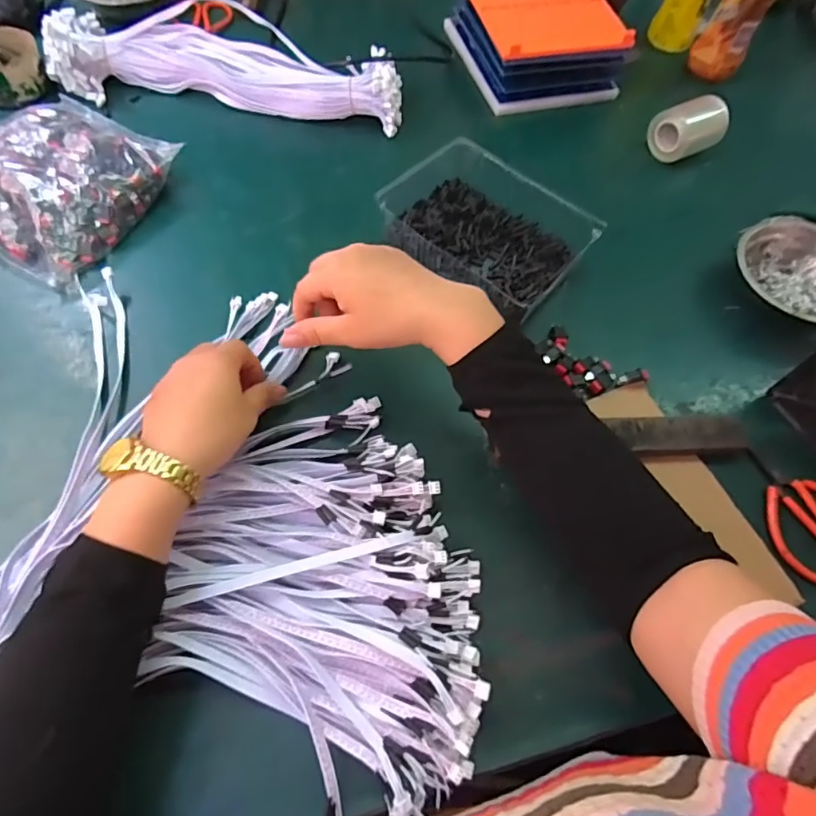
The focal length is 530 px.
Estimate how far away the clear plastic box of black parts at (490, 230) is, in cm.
52.7
